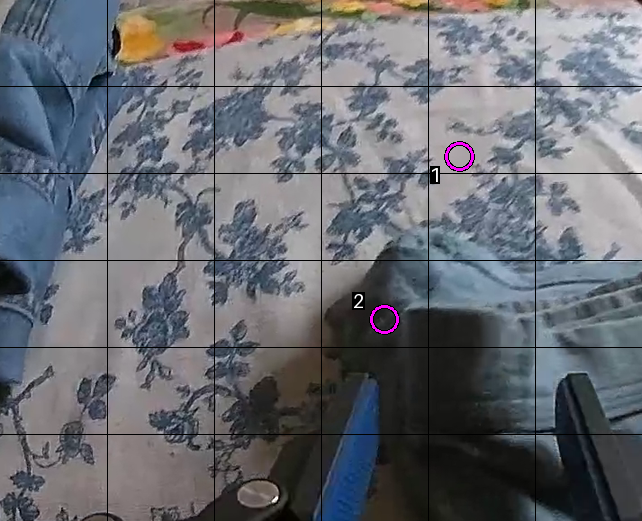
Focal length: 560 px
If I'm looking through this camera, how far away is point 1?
The depth is 0.255 m.
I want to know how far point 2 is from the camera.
Close to 0.163 m.
